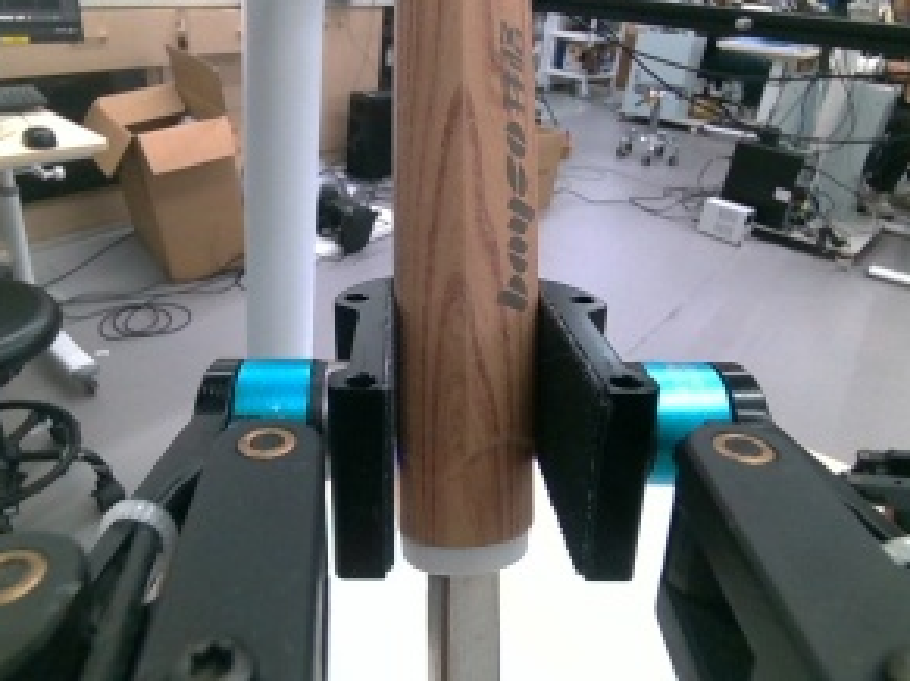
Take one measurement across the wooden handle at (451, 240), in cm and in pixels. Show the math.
Actual size ~ 2.0 cm
Edge pixels: (395, 240), (533, 240)
Size in the image = 533 - 395 = 138 px
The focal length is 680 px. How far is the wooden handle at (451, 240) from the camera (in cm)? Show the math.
Depth = focal length * actual size / size in the image = 680 * 2.0 / 138 = 9.9 cm
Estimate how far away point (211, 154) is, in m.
2.181
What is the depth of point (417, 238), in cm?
9.7
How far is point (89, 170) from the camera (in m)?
2.553
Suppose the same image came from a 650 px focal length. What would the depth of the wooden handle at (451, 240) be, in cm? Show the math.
Depth = focal length * actual size / size in the image = 650 * 2.0 / 138 = 9.4 cm
